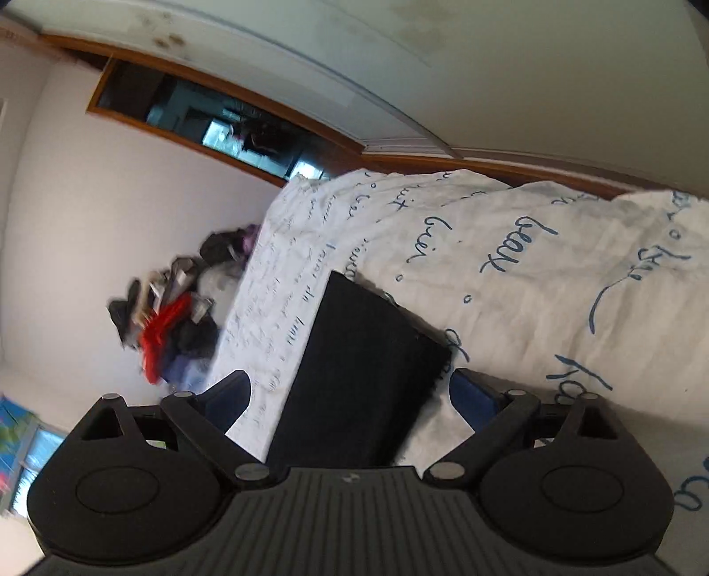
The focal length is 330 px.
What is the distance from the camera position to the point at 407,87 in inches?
21.81

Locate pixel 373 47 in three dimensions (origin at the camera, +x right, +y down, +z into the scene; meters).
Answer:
(0.036, -0.423, 0.444)

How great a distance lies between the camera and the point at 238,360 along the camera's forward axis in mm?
523

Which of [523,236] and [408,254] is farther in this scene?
[408,254]

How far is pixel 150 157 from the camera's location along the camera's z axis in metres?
2.007

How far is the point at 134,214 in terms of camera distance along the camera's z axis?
2.095m

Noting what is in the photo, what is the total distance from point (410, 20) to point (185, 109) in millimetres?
3876

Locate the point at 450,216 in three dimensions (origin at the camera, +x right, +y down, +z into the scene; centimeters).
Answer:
(5.4, -4.4, 17.3)

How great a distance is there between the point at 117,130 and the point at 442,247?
9.122 ft

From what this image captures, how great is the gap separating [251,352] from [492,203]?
39.6 cm

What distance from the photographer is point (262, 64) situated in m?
0.767

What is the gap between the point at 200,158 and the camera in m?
2.164

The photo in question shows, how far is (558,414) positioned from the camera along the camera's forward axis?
0.266ft

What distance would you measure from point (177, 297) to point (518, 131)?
7.311 feet

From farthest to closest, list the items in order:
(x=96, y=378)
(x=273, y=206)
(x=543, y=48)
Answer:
(x=96, y=378) > (x=273, y=206) > (x=543, y=48)

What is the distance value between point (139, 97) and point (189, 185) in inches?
49.93

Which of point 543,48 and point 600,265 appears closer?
point 600,265

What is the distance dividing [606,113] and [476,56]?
188 millimetres

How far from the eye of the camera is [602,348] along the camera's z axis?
0.085 meters

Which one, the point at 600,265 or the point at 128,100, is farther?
the point at 128,100

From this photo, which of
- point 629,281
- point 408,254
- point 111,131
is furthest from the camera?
point 111,131

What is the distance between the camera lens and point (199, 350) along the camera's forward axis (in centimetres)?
192.4

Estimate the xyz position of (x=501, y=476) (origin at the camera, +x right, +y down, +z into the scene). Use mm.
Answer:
(28, 33, 51)
